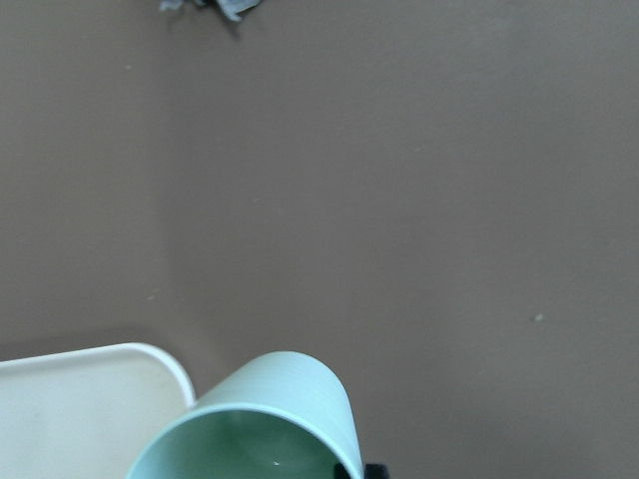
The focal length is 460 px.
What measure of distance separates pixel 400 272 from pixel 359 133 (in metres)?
0.07

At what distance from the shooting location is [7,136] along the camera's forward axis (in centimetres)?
27.4

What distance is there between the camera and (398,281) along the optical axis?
237 mm

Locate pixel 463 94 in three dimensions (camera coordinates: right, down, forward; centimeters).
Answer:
(7.0, -7.1, 22.7)

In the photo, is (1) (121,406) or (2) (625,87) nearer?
(2) (625,87)

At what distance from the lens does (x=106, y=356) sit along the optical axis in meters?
0.27

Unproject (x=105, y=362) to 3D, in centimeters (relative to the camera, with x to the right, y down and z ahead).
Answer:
(-12.5, 7.2, 26.7)

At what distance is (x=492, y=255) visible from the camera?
0.23 metres

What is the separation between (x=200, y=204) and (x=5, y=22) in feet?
0.53

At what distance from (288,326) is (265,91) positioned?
4.97 inches

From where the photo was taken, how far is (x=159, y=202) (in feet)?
0.85

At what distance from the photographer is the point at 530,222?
0.23 m

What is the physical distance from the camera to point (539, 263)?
225 mm

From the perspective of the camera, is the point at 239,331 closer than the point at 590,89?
No

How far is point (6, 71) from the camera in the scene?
271 mm

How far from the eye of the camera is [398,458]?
241 millimetres

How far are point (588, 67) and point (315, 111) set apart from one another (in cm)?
13.2

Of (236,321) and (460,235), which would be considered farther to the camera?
(236,321)

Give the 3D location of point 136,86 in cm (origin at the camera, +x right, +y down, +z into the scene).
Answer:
(-10.3, -8.5, 25.7)

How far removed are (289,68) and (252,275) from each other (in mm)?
112

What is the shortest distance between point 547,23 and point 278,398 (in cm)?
20.9
